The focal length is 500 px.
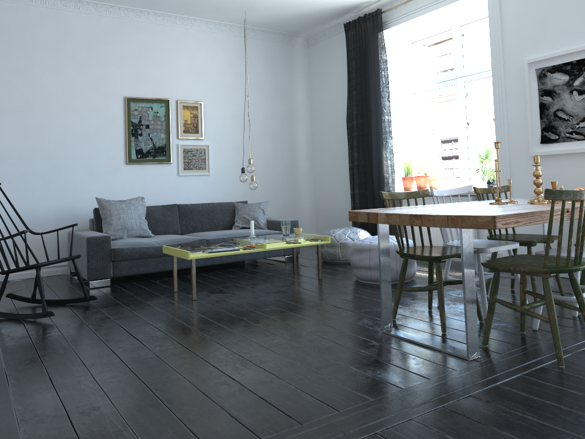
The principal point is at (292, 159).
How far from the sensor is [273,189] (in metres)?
7.13

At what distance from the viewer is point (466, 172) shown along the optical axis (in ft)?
19.0

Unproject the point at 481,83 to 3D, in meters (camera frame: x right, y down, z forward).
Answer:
(2.12, -0.85, 5.65)

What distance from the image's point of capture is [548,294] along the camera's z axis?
7.90 ft

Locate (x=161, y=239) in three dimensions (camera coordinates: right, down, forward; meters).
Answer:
(-1.37, 0.83, 5.24)

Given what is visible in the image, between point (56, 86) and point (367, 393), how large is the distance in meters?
4.96

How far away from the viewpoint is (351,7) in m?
6.33

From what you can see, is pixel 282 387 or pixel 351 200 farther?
pixel 351 200

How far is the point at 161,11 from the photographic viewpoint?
6.24 metres

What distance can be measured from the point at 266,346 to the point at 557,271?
1.54 meters

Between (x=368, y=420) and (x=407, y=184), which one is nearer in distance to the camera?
(x=368, y=420)

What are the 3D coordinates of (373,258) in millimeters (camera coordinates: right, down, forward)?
(711, 865, 4391)

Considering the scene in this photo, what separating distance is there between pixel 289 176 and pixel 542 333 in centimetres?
474

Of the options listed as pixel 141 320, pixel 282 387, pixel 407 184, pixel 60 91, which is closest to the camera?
pixel 282 387

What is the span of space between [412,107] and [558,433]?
5075 mm

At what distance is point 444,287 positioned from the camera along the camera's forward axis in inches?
137

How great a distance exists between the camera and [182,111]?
21.2 ft

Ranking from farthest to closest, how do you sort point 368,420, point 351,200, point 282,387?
point 351,200 > point 282,387 > point 368,420

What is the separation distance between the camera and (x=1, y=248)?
12.7 feet

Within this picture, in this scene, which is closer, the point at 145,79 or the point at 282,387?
the point at 282,387

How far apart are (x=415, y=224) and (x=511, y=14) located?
3.15m

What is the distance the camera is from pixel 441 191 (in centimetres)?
371

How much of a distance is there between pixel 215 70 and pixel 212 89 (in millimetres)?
266
